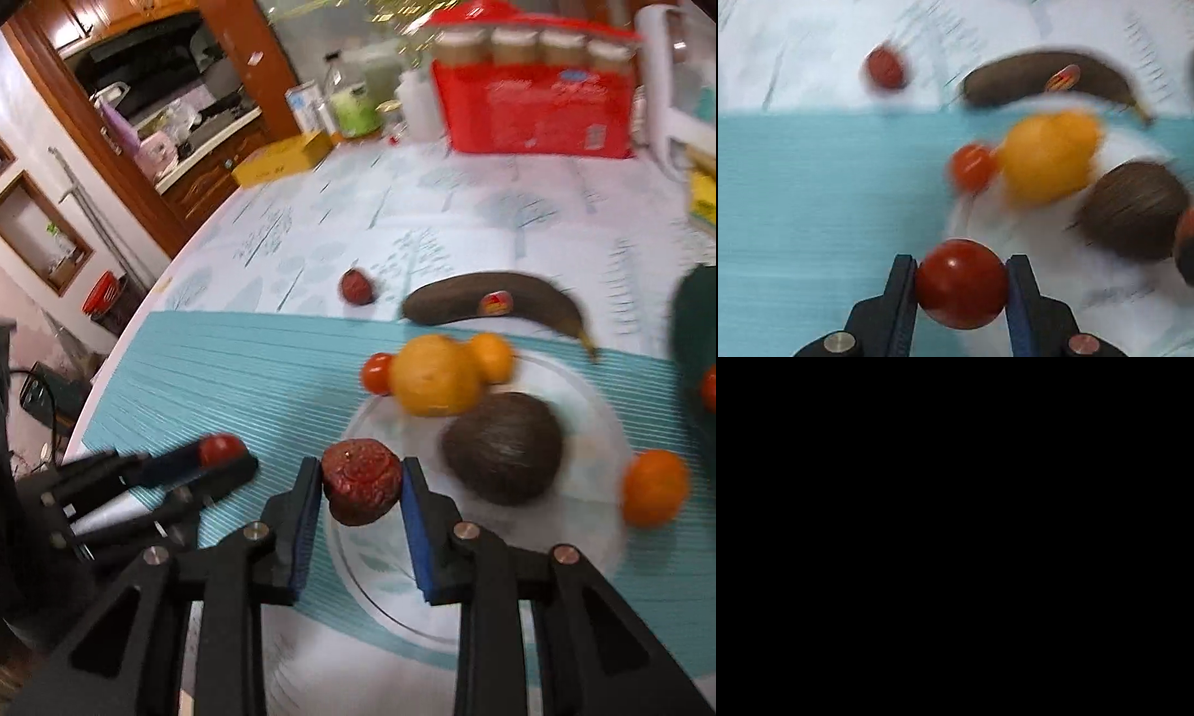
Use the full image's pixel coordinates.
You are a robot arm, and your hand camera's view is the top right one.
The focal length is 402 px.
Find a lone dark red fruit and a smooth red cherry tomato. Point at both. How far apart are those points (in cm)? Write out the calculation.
Lone dark red fruit: at (886, 69), depth ~ 25.6 cm
Smooth red cherry tomato: at (961, 283), depth ~ 10.6 cm
Offset across the image ~ 10.6 cm
Depth offset = 25.6 - 10.6 = 15.0 cm
Straight-line distance = sqrt(offset across the image**2 + depth offset**2) = sqrt(10.6**2 + 15.0**2) = 18.4 cm
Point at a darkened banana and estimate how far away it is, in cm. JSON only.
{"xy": [1055, 81], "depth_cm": 26.8}
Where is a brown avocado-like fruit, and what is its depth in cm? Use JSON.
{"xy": [1133, 211], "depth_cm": 19.3}
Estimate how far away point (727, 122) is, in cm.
24.3
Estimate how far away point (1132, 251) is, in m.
0.199
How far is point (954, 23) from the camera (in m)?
0.320
